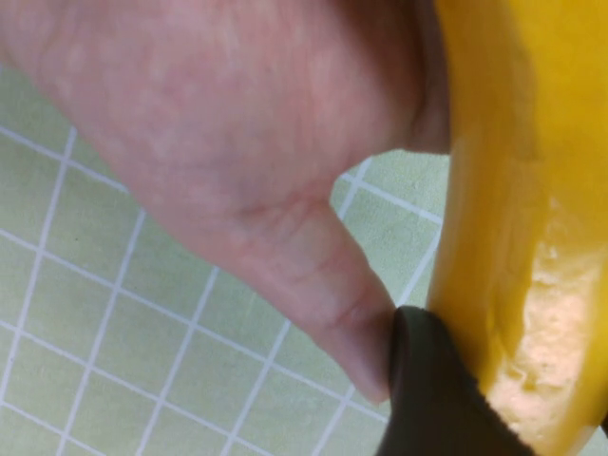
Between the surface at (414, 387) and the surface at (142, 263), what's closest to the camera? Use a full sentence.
Between the surface at (414, 387) and the surface at (142, 263), the one closer to the camera is the surface at (414, 387).
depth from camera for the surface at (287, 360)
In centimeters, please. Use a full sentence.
The camera is separated from the surface at (287, 360) by 27.6 centimeters.
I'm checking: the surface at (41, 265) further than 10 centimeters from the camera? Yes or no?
yes
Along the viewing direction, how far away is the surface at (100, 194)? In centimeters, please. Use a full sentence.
The surface at (100, 194) sits 26.9 centimeters from the camera.
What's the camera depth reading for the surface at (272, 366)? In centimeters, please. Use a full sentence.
The camera is separated from the surface at (272, 366) by 27.9 centimeters.
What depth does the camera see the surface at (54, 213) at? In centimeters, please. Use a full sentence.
The camera is separated from the surface at (54, 213) by 28.0 centimeters.
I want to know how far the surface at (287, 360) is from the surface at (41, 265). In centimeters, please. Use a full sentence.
The surface at (41, 265) lies at a distance from the surface at (287, 360) of about 13.4 centimeters.
